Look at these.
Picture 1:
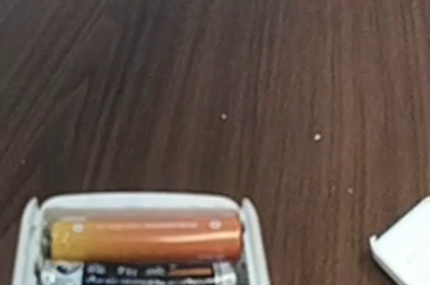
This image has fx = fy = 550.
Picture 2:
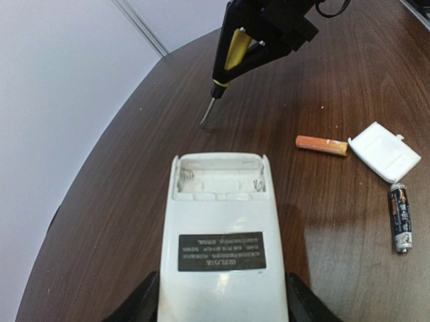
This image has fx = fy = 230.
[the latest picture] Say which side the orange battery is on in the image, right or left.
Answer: Right.
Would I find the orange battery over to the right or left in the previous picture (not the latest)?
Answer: Left.
